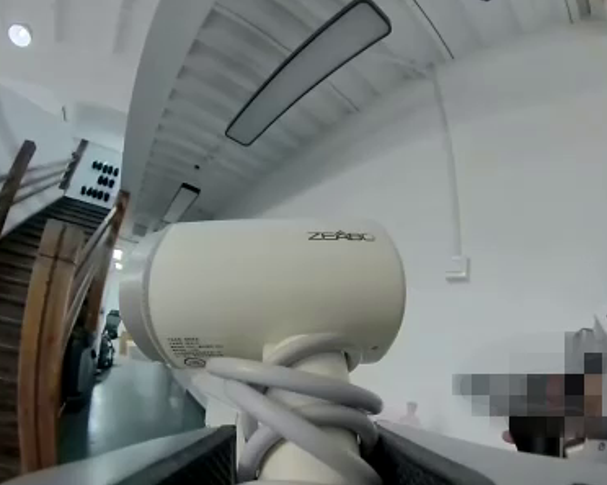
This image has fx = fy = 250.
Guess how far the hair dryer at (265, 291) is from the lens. Roughly 4.3 in.
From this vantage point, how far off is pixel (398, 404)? Roughly 31.1 in.
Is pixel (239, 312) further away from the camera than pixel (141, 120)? Nope.
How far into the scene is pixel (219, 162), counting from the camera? Roughly 98.4 in.
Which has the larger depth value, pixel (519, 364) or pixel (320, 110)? Pixel (320, 110).
